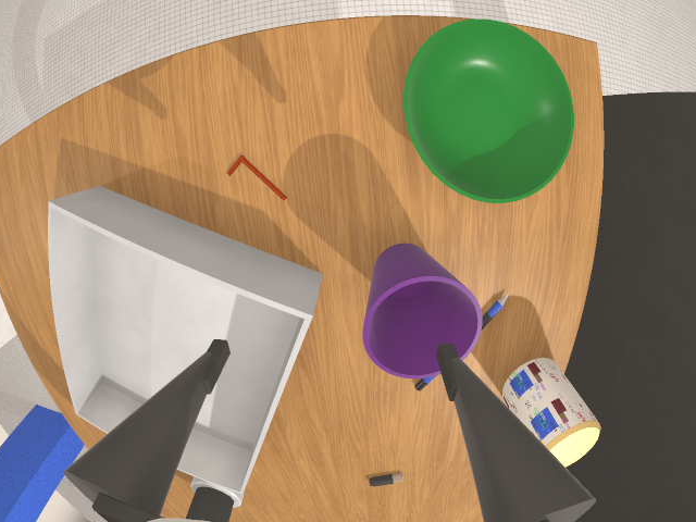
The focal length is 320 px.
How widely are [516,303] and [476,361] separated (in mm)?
73

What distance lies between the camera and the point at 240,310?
0.284 m

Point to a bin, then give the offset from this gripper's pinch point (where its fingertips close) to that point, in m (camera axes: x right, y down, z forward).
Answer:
(173, 321), offset (-0.171, 0.024, 0.162)

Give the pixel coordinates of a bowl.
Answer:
(488,110)

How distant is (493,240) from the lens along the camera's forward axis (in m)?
0.258

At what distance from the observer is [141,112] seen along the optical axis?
0.222 m

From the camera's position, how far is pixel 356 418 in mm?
335

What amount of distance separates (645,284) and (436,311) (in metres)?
0.537

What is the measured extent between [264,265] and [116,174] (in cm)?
17.6

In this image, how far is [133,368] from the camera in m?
0.321

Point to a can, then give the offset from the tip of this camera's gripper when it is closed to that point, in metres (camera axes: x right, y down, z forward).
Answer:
(551, 409), offset (0.196, 0.100, 0.104)

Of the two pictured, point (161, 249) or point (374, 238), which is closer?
point (161, 249)

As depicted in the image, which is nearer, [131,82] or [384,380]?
[131,82]

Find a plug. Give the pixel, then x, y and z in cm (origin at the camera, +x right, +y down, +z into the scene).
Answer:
[385, 480], at (5.1, 30.3, 37.1)

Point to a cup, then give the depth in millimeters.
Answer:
(417, 313), 252 millimeters

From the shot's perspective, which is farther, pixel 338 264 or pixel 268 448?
pixel 268 448

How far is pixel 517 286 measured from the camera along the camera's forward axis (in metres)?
0.274

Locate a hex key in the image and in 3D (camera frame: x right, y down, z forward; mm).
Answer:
[257,173], at (-71, -69, 239)

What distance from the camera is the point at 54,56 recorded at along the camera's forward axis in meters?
0.714

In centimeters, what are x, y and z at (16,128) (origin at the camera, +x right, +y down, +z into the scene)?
(-150.6, -59.8, 80.7)

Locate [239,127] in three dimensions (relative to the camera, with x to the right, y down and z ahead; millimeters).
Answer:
(-86, -105, 230)

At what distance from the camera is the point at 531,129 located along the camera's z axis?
0.214 m

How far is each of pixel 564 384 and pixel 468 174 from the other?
23.0 centimetres
